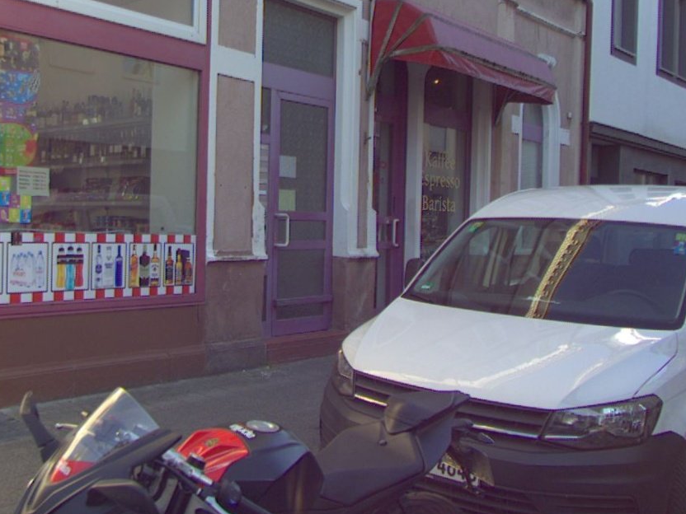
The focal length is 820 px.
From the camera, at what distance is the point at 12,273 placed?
5.66 m

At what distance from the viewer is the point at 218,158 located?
7.43 meters

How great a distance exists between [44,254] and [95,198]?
8.55 feet

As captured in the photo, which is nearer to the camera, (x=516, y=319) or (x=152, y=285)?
(x=516, y=319)

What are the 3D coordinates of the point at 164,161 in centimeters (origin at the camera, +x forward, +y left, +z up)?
(751, 166, 87)

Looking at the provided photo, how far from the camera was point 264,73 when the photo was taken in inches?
322

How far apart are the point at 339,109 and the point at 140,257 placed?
3.39 meters

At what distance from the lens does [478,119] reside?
1200 centimetres

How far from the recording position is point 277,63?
833cm

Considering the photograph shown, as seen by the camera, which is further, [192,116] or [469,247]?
[192,116]

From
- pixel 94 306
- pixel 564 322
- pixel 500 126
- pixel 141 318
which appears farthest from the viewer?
pixel 500 126

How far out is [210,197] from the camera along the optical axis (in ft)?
23.8

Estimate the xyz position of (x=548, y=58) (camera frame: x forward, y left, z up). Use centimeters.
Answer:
(1150, -259, 249)

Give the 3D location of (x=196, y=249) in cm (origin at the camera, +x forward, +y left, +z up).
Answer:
(722, 130, 5)

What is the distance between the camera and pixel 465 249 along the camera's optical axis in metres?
5.36

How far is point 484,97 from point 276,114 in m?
4.51

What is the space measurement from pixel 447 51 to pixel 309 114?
60.5 inches

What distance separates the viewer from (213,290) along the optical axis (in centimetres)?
738

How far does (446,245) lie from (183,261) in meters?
2.58

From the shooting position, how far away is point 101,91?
8837mm

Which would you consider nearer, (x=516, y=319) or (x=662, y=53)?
(x=516, y=319)

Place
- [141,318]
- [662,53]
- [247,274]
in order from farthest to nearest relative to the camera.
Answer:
[662,53] > [247,274] > [141,318]

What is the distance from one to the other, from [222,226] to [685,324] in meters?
4.15
